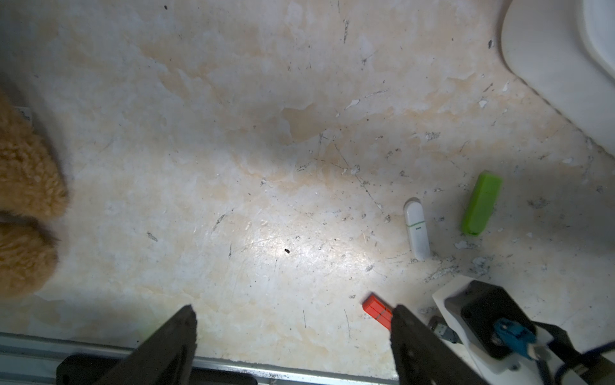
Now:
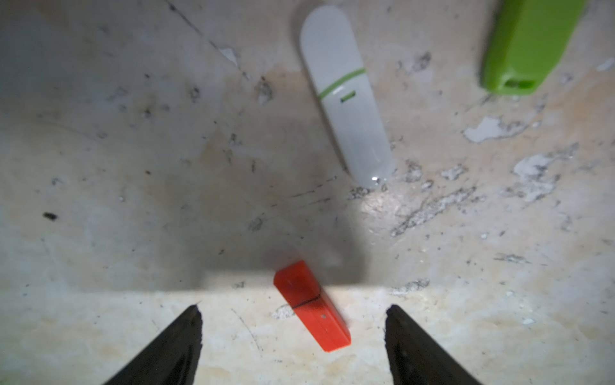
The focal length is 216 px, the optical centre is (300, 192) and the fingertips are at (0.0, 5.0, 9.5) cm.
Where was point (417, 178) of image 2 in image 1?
[436, 258]
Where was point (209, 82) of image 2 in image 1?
[370, 213]
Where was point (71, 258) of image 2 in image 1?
[284, 270]
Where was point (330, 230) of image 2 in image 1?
[399, 275]
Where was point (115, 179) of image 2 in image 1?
[321, 240]
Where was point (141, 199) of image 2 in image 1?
[327, 250]
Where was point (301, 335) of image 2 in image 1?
[373, 330]
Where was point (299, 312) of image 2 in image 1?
[374, 317]
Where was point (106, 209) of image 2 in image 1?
[311, 251]
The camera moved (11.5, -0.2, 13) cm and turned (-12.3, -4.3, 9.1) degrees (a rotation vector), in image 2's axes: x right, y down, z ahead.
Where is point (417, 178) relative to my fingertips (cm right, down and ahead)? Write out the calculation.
In image 1: (436, 258)
Lens distortion: small
Without the rotation = (436, 258) rotated by (12.3, 4.3, -9.1) degrees = (460, 188)
Shift in x = 460 - 417 = 43 px
Pixels from centre = 460 - 300 = 160 px
Depth = (focal length · move right - pixels from centre · move ahead) / shift = (216 · 11.5 - 160 · 13) / 43 = (2484 - 2080) / 43 = 404 / 43 = 9.4 cm
Right of the camera = (x - centre x) · depth / focal length = (417 - 300) · 9.4 / 216 = 5.1 cm
Down from the camera = (y - centre y) · depth / focal length = (178 - 192) · 9.4 / 216 = -0.6 cm
Offset = (right, down, depth) - fingertips = (5.1, -0.6, 9.4) - (0.0, 5.0, 9.5) = (5.1, -5.6, -0.1) cm
Between the fingers? no
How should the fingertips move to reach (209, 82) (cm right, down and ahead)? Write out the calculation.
In image 1: (370, 213)
Lens distortion: small
Without the rotation = (370, 213) rotated by (12.3, 4.3, -9.1) degrees = (388, 153)
Shift in x = 388 - 209 = 179 px
Pixels from centre = 388 - 300 = 88 px
Depth = (focal length · move right - pixels from centre · move ahead) / shift = (216 · 11.5 - 88 · 13) / 179 = (2484 - 1144) / 179 = 1340 / 179 = 7.5 cm
Right of the camera ≈ -3.2 cm
Down from the camera ≈ -3.6 cm
Offset = (right, down, depth) - fingertips = (-3.2, -3.6, 7.5) - (0.0, 5.0, 9.5) = (-3.2, -8.6, -2.0) cm
Between the fingers? no
